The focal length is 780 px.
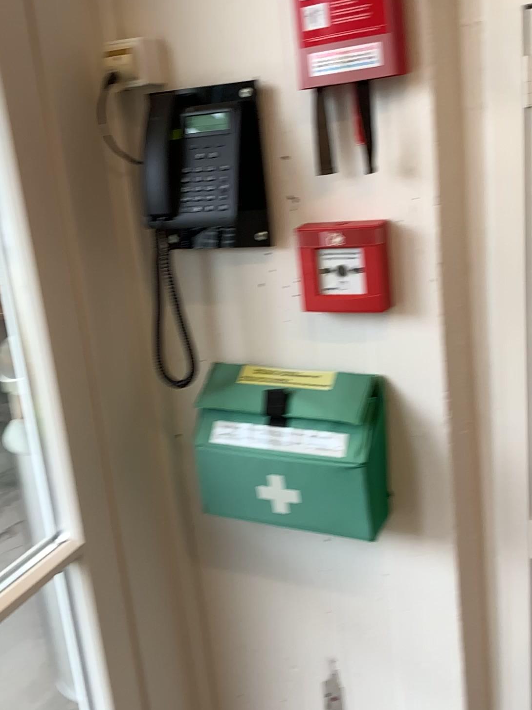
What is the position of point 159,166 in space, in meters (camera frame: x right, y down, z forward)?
(-0.16, -0.28, 1.16)

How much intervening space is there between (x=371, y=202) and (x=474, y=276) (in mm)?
188

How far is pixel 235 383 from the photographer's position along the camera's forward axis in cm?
129

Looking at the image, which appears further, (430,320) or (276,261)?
(276,261)

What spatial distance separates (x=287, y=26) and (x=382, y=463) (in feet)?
2.24

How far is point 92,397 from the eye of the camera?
128 cm

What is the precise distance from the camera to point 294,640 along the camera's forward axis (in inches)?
58.1

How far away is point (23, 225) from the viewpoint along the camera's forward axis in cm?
113

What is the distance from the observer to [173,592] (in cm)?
151

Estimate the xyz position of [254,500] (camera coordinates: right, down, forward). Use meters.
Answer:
(-0.02, 0.24, 1.32)

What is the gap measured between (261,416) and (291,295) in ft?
0.66

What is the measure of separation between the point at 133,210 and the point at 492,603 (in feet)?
2.87

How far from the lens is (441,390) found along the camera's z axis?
1.19m

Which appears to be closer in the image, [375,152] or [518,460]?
[375,152]

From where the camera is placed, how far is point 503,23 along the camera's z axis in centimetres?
103

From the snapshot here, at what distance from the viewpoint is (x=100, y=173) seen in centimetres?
125

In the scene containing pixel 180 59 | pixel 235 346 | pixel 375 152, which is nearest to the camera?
pixel 375 152

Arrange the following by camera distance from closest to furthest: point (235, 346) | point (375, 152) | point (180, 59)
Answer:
point (375, 152), point (180, 59), point (235, 346)

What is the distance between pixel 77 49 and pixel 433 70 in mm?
549

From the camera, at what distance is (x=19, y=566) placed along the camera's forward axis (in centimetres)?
124

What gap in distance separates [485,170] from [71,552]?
2.89ft

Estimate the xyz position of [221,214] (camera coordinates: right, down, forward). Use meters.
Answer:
(-0.07, -0.21, 1.16)
